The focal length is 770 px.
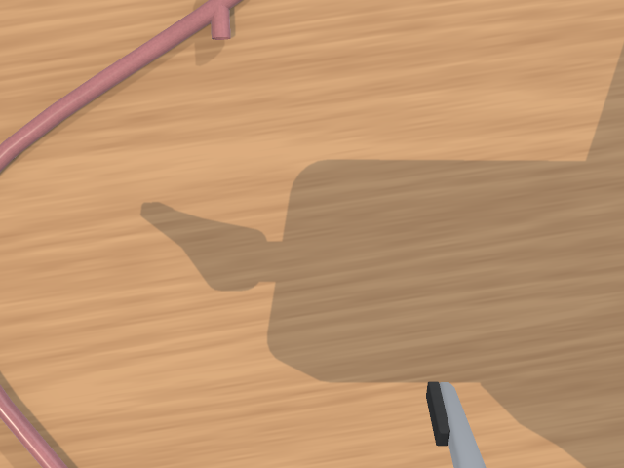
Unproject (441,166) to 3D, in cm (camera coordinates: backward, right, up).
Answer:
(-25.2, 4.2, 2.2)

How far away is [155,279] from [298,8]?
99 millimetres

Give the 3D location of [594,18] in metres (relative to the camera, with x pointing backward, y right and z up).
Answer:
(-0.249, 0.091, 0.070)

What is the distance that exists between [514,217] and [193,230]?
10.6 cm

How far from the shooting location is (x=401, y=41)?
24.7 cm

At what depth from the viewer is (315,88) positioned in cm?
24.8

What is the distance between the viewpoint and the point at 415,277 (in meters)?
0.255

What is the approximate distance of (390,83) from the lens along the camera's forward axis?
24.8 cm

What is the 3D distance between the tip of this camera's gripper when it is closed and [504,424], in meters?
0.143

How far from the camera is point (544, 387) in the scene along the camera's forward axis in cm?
26.1

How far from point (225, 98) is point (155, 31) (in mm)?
31

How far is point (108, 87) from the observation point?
0.789 ft

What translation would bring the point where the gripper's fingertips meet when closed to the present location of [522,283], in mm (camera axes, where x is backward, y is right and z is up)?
(-98, 98, 15)

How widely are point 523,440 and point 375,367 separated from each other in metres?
0.057

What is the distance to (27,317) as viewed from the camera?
25.1 centimetres

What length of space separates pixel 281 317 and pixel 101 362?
0.061 m

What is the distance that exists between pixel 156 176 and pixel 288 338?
2.70 inches

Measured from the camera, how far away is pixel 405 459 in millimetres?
262

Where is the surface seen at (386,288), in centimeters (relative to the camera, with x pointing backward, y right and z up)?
(-25.5, 2.5, -1.8)

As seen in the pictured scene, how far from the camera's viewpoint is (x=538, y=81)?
0.250 m
